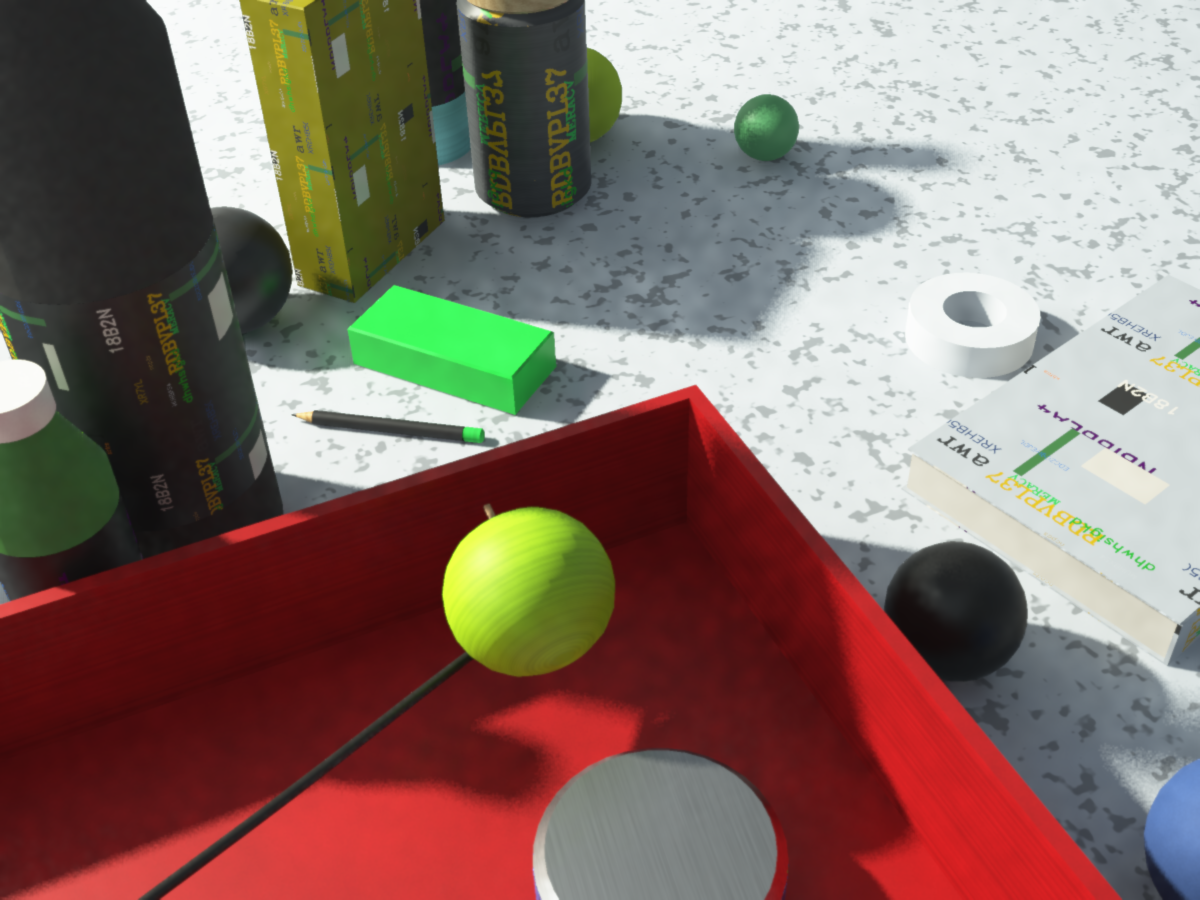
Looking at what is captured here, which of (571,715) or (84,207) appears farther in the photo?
(571,715)

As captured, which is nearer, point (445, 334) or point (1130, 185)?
point (445, 334)

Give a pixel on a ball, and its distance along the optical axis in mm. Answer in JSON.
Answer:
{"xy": [958, 609], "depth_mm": 526}

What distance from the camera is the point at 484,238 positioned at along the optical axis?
31.93 inches

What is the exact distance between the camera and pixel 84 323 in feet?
1.67

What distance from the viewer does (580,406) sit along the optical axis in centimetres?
69.5

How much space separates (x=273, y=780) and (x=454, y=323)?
26.4 centimetres

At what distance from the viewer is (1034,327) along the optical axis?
0.70m

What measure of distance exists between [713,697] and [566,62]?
380 millimetres

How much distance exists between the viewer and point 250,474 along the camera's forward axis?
597 mm

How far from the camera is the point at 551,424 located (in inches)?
27.00

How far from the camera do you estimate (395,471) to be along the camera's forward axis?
66.3 centimetres

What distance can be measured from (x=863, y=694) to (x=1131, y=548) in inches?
5.86

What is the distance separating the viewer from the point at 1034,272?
771 millimetres

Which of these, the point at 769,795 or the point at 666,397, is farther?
the point at 666,397

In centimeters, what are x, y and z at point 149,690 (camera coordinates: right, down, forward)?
(-17.7, 9.4, 55.1)

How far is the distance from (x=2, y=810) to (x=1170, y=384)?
21.03 inches

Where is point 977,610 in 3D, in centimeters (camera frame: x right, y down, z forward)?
(14.1, 6.0, 52.5)
